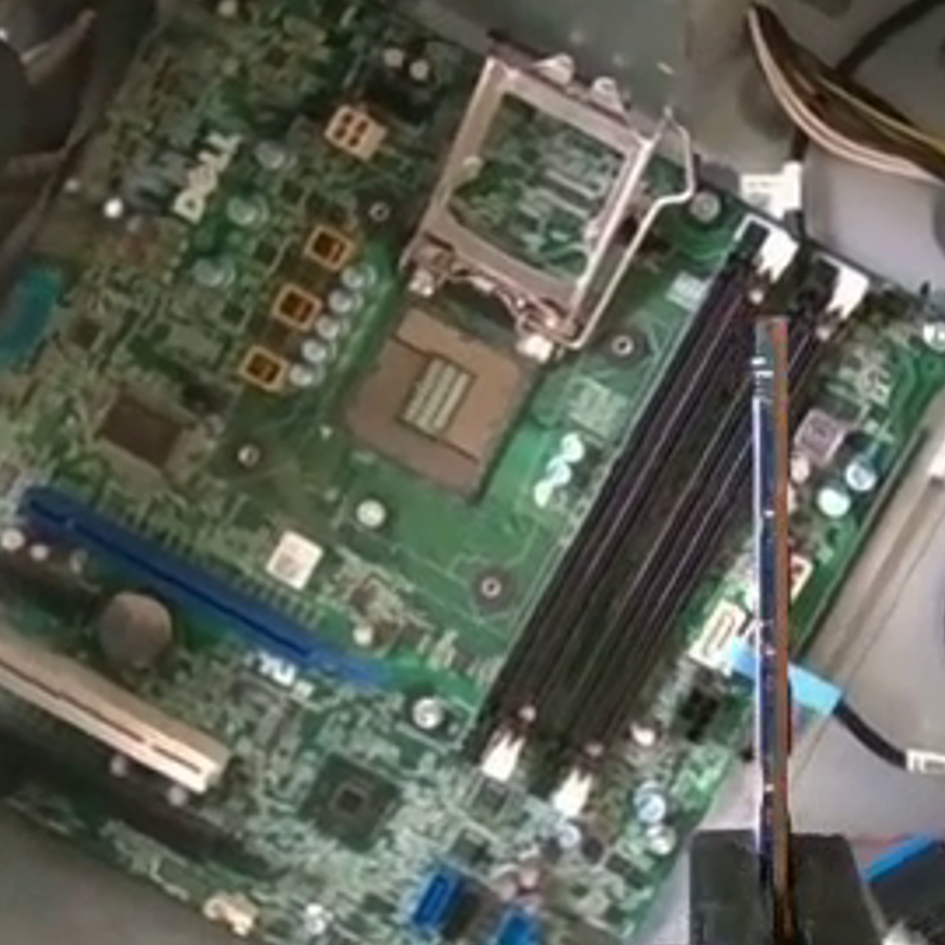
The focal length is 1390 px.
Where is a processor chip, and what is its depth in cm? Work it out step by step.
Location: (439, 400)
Endpoints: (373, 366), (506, 436)
Span in pixels = sqrt((506 - 373)^2 + (436 - 366)^2) = 150 px
Physical span ≈ 4.1 cm
Distance from the camera = focal length * physical span / span in pixels = 1390 * 4.1 / 150 = 38.0 cm
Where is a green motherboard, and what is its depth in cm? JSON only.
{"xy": [222, 365], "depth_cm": 37.6}
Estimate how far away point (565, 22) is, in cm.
31.4
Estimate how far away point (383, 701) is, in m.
0.380
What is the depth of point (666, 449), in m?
0.370
